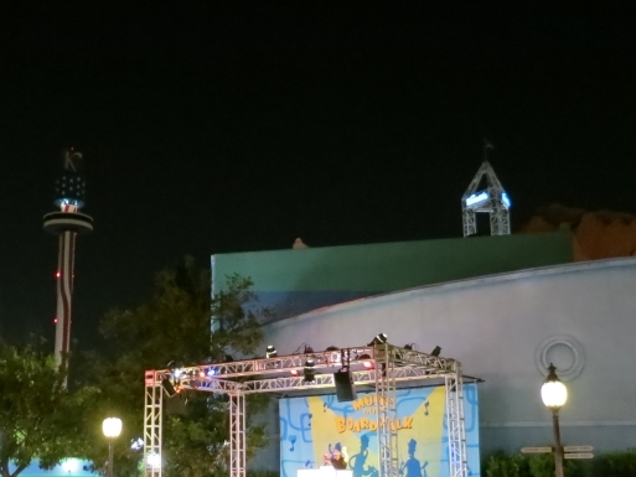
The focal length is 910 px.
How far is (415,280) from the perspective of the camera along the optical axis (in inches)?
1477

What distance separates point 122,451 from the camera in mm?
31091

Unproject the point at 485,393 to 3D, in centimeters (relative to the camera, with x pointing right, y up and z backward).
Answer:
(504, -470, -2754)

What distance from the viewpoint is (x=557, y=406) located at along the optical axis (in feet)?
47.0

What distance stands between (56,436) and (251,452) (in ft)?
22.2

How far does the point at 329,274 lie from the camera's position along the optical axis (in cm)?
3828

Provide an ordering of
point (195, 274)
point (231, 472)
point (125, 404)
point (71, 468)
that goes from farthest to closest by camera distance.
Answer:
point (71, 468)
point (195, 274)
point (125, 404)
point (231, 472)

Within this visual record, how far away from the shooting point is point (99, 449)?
101ft

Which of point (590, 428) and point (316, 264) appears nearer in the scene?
point (590, 428)

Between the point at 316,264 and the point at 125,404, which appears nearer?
the point at 125,404

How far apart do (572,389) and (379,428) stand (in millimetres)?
10705

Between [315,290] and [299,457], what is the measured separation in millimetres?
12052

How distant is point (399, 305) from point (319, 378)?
643 centimetres

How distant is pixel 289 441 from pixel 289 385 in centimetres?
397

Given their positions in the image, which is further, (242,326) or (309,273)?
(309,273)

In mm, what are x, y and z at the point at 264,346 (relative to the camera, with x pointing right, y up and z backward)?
(-1974, -3983, -33094)

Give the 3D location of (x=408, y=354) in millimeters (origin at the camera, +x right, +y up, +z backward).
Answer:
(2020, -2633, -20412)

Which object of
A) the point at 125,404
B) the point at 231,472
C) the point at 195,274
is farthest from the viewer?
the point at 195,274

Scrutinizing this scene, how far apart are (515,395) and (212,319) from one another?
11.0 m

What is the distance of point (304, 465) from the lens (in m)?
26.7

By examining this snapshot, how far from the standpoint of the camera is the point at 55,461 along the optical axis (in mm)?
32114

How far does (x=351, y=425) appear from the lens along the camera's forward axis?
2571 centimetres

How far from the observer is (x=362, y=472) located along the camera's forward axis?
25.4 m
